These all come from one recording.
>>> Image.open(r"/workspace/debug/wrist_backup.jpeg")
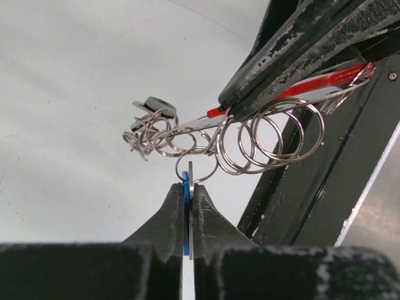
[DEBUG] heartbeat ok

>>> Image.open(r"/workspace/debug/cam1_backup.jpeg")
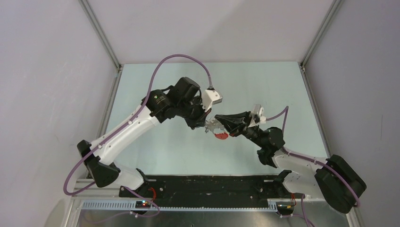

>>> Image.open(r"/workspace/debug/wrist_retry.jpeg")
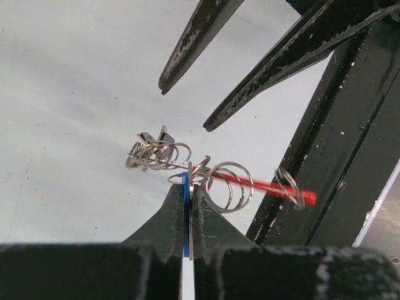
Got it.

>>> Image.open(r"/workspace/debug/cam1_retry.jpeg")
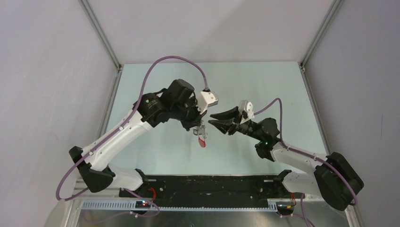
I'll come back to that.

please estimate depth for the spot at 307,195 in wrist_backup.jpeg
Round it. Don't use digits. Forty-two centimetres.
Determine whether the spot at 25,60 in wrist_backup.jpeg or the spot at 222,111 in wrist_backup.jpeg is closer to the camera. The spot at 222,111 in wrist_backup.jpeg.
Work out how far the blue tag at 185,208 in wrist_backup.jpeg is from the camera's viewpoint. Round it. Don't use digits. Eleven centimetres.
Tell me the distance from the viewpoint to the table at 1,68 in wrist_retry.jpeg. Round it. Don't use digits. Thirty-eight centimetres.
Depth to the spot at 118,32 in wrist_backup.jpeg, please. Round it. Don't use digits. Thirty-six centimetres.
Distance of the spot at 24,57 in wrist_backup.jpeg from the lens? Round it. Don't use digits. Thirty-six centimetres.
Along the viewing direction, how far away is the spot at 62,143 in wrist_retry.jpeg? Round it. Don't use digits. Thirty-nine centimetres.
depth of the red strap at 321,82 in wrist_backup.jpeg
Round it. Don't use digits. Twelve centimetres.
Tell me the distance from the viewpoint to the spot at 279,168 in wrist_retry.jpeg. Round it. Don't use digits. Forty-one centimetres.
